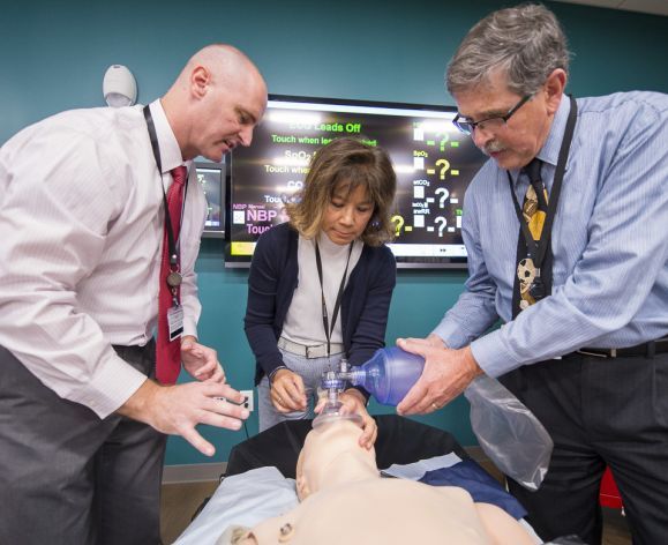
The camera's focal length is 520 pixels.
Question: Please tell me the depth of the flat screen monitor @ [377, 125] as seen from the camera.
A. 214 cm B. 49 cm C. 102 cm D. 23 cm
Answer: A

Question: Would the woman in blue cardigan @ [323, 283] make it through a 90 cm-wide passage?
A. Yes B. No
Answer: A

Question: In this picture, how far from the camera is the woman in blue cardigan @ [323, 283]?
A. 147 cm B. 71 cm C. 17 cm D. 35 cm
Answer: A

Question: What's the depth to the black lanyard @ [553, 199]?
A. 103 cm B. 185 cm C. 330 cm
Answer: A

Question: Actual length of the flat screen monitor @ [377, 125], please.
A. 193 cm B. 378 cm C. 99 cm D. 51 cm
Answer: C

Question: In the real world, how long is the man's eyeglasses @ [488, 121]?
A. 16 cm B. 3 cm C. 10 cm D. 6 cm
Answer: A

